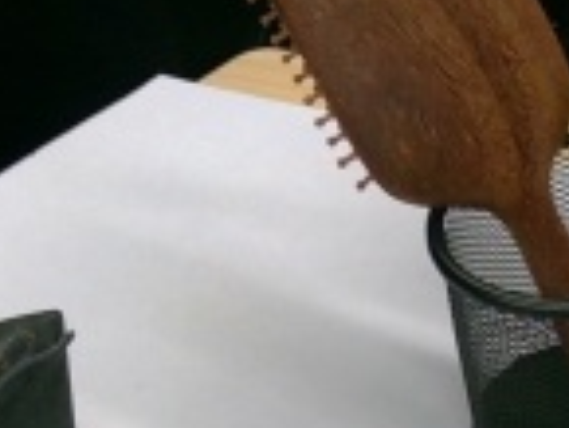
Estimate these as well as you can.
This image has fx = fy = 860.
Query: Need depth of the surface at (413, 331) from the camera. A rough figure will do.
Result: about 37 centimeters
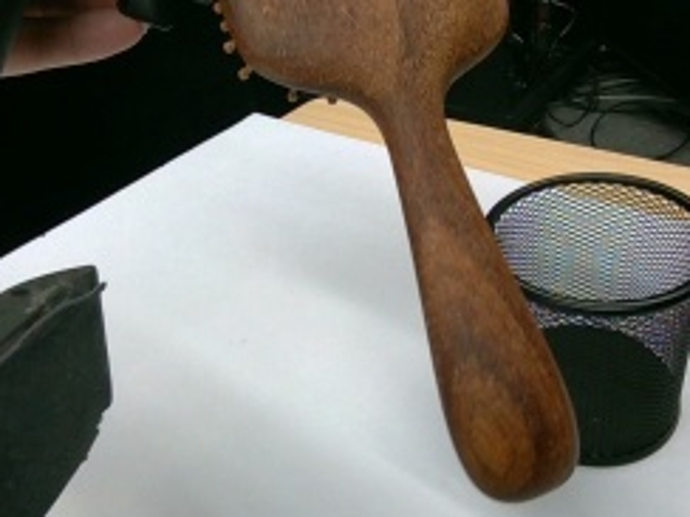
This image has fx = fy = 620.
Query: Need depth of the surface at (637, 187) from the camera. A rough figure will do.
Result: about 26 centimeters
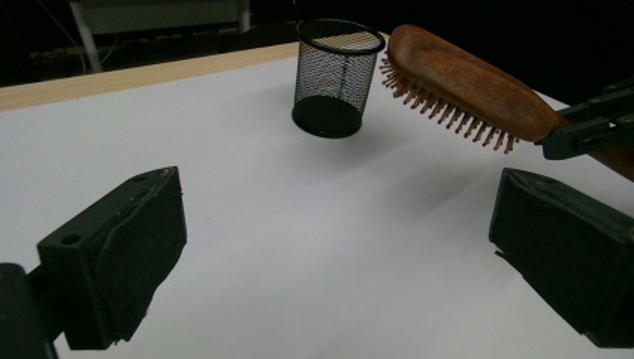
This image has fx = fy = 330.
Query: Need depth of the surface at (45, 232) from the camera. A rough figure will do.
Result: about 23 centimeters
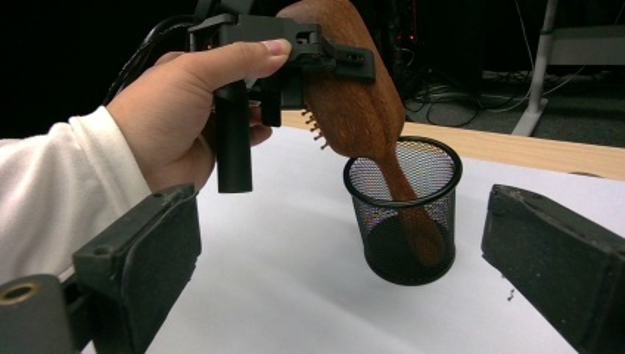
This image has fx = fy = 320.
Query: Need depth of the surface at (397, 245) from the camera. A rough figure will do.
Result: about 25 centimeters
